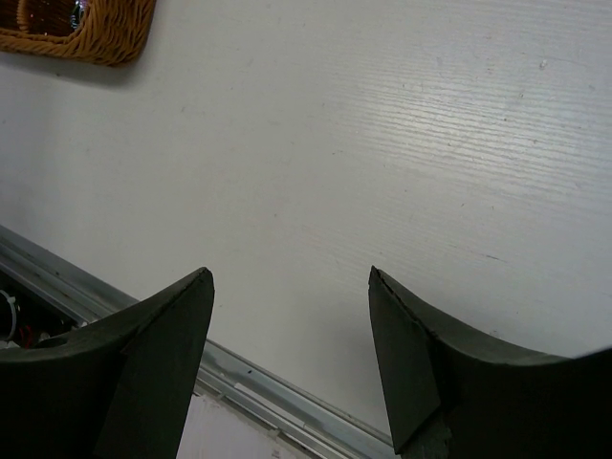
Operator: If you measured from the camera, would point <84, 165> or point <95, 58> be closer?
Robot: point <95, 58>
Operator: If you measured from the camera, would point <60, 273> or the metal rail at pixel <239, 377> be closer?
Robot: metal rail at pixel <239, 377>
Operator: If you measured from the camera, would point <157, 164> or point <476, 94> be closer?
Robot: point <476, 94>
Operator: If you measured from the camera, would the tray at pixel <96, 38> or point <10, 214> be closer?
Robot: tray at pixel <96, 38>
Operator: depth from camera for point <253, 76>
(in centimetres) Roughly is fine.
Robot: 33
